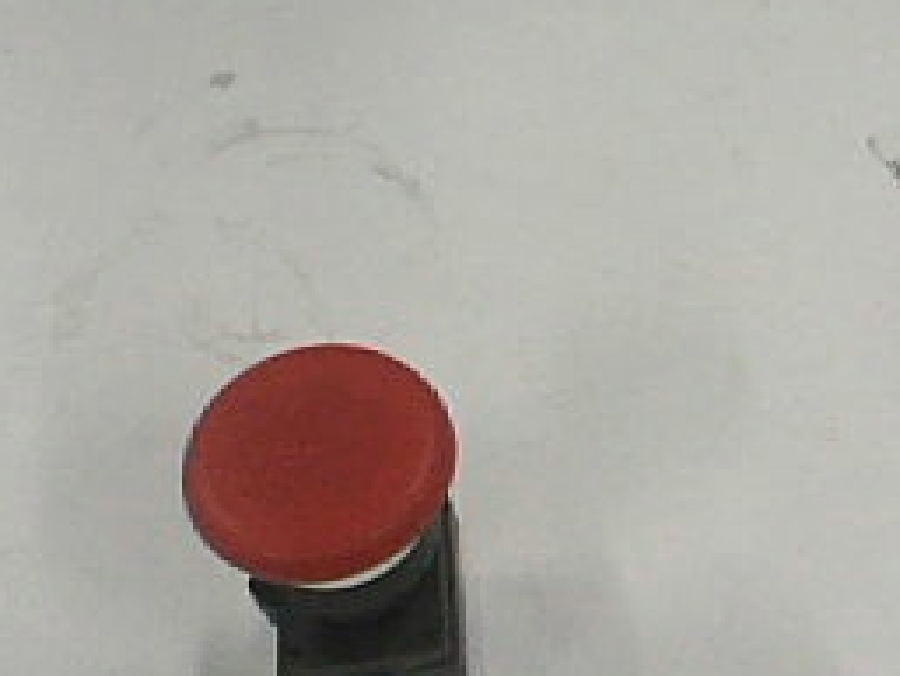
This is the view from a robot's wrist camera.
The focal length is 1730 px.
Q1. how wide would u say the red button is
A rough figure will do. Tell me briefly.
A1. Close to 0.04 metres.

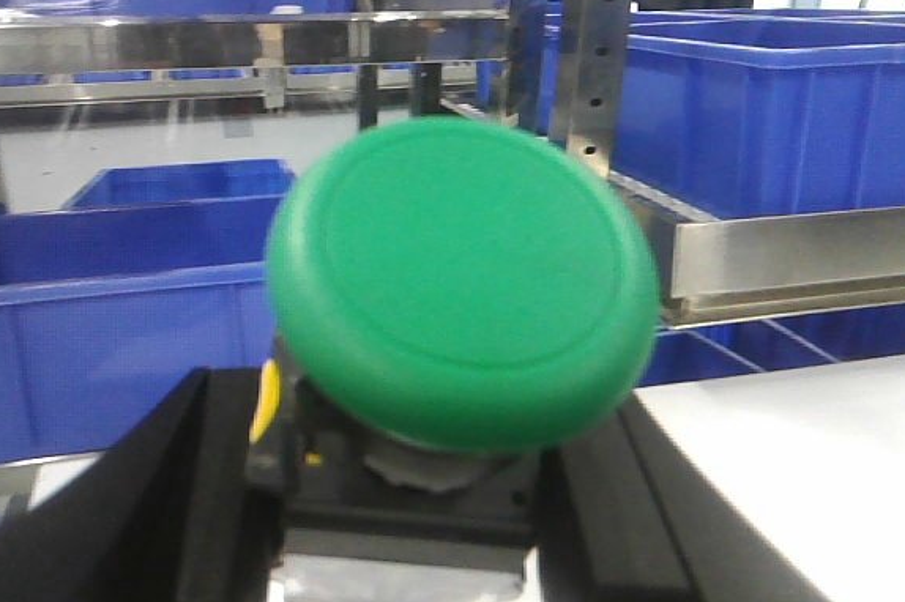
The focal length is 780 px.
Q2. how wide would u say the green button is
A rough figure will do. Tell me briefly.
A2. Close to 0.04 metres.

